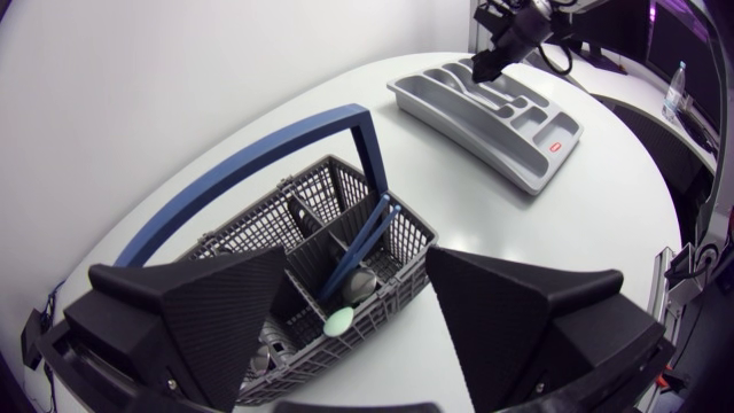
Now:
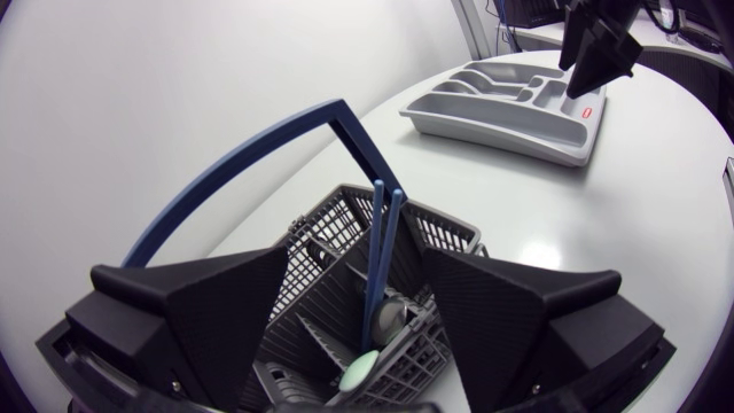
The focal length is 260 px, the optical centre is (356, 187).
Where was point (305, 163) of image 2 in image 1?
[282, 103]
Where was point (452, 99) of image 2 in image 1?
[439, 89]
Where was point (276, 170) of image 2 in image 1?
[253, 104]
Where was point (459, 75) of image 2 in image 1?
[451, 66]
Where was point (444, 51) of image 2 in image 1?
[443, 27]
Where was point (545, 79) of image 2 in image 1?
[530, 103]
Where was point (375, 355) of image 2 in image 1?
[351, 312]
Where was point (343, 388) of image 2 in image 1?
[326, 335]
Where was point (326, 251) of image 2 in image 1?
[306, 211]
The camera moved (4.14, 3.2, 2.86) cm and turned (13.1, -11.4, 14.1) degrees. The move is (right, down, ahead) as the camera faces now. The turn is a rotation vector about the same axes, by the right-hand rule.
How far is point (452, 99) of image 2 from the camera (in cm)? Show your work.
Same point in image 1: (439, 89)
Lens distortion: too large to triangulate
Depth: about 45.9 cm
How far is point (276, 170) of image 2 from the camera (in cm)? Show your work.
Same point in image 1: (253, 104)
Lens distortion: too large to triangulate
Depth: about 62.5 cm
